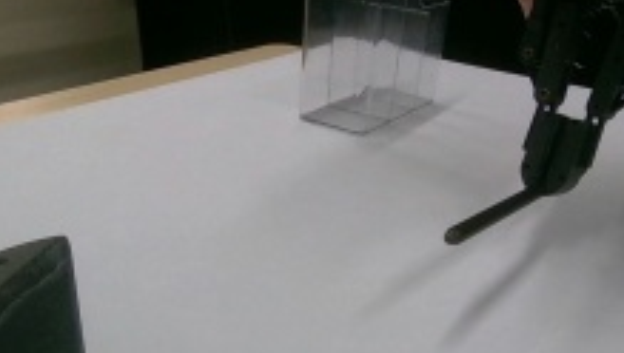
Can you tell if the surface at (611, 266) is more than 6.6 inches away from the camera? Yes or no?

yes

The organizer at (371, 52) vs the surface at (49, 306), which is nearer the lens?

surface at (49, 306)

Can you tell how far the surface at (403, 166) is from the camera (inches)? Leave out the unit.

16

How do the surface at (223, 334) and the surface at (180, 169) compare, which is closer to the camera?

surface at (223, 334)

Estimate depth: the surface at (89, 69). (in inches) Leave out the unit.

68

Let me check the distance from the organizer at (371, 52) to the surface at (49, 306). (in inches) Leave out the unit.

15

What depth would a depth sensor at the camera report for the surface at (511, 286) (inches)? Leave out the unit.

11

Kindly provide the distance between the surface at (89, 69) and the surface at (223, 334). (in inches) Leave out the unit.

65

